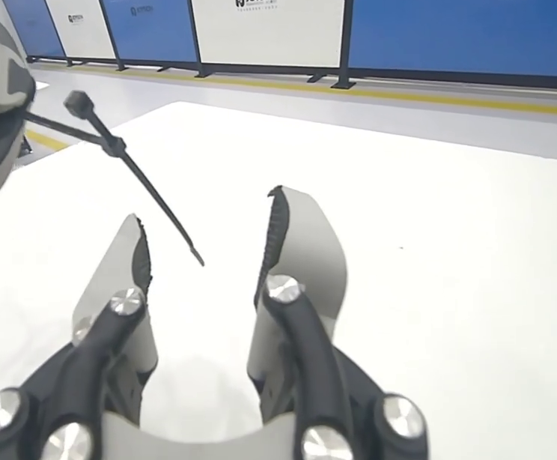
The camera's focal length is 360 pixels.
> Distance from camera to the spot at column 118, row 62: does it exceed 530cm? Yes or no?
No.
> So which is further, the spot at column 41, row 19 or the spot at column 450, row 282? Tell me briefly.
The spot at column 41, row 19, by depth.
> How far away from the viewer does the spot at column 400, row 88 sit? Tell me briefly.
About 222cm from the camera.
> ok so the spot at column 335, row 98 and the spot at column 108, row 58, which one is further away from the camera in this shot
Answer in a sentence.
The spot at column 108, row 58 is further away.
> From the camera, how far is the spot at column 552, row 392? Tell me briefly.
Roughly 23cm.
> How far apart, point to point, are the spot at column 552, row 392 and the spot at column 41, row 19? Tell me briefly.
Around 498cm.
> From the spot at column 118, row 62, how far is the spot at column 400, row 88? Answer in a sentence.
I get 266cm.
